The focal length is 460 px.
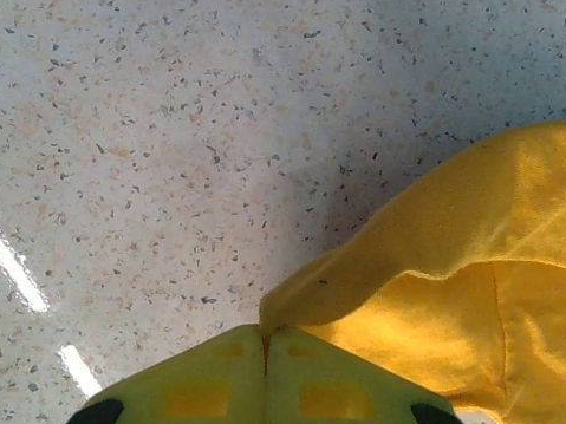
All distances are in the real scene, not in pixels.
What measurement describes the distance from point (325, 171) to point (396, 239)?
0.195 feet

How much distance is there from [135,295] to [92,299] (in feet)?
0.055

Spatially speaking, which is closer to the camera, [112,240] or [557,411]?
[112,240]

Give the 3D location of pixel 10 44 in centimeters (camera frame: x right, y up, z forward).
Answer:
(-10.5, 6.4, 16.7)

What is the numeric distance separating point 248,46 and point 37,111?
8.7 centimetres

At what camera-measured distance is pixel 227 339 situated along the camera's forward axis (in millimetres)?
84

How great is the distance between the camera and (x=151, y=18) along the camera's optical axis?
176 millimetres

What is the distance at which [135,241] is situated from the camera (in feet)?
0.601

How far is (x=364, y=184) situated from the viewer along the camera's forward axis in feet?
0.654

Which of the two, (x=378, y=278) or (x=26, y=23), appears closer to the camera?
(x=378, y=278)

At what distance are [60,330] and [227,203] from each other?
0.083 meters

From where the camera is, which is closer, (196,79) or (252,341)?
(252,341)

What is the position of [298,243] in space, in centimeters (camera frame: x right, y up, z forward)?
(0.6, -1.3, 19.6)

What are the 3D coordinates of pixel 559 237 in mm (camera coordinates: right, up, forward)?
(99, -9, 169)

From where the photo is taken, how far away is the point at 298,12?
7.35 inches

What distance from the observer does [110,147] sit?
178 mm

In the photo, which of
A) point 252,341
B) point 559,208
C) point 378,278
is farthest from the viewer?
point 559,208

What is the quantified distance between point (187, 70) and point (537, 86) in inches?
6.20

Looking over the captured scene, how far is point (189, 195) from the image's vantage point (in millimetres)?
186

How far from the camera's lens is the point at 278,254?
7.68 inches

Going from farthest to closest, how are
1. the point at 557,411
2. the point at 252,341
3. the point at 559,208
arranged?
1. the point at 557,411
2. the point at 559,208
3. the point at 252,341

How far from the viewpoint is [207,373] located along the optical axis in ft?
0.238

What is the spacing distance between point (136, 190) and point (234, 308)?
0.208 ft
